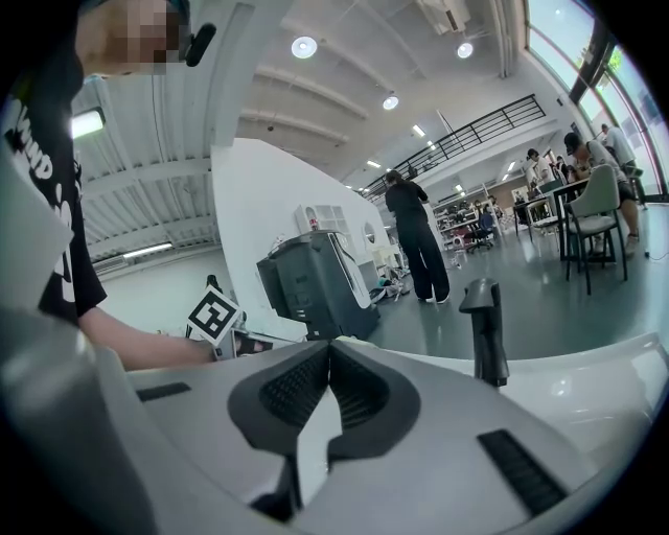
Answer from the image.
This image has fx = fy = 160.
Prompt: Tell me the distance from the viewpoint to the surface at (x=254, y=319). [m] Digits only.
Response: 1.25

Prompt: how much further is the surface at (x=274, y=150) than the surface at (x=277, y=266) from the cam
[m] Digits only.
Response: 1.38

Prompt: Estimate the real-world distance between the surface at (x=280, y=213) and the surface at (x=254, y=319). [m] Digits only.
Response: 1.89

